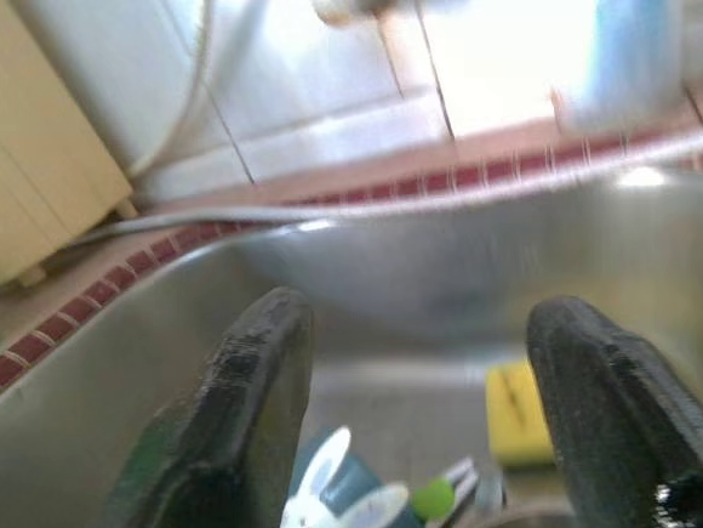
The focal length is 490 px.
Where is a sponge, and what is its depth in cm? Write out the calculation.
Position in the image: (520, 440)
Endpoints: (500, 366), (525, 467)
Apparent size = √((525 − 500)² + (467 − 366)²) = 104 px
Real size ≈ 6.5 cm
Depth = focal length × real size ÷ apparent size = 490 × 6.5 ÷ 104 = 30.6 cm
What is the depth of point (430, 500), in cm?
27.4
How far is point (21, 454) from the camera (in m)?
0.281
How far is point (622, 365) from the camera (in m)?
0.070
